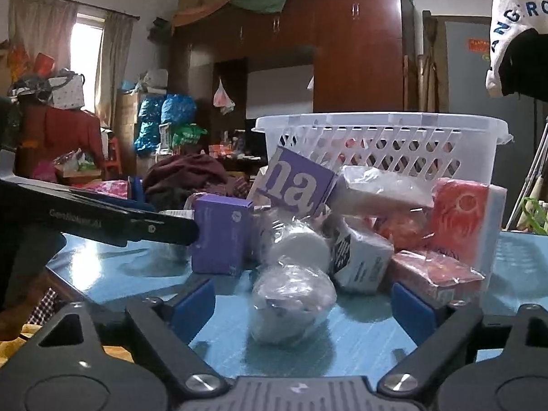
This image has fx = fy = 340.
bigger irl: the purple carton located at 223,219 or the blue bag located at 178,109?
Options: the purple carton | the blue bag
the blue bag
Determine whether the purple carton located at 223,219 is down or up from the white plastic basket located at 427,145 in the image.
Options: down | up
down
Look at the white plastic basket located at 427,145: is the purple carton located at 223,219 to its left or its right in the photo?
Options: left | right
left
On the image's horizontal axis, does the blue bag located at 178,109 fall left or right of the white plastic basket located at 427,145?
Options: left | right
left
